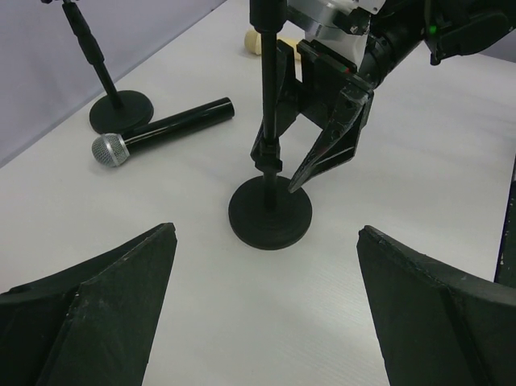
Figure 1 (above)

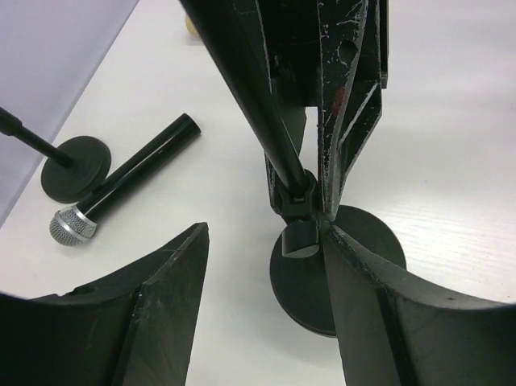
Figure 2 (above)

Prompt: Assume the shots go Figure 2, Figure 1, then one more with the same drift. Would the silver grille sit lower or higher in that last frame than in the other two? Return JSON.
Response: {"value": "higher"}

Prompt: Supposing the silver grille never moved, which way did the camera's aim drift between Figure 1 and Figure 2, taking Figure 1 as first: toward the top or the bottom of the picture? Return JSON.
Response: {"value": "the top"}

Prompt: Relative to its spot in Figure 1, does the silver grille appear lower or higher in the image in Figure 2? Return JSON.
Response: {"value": "lower"}

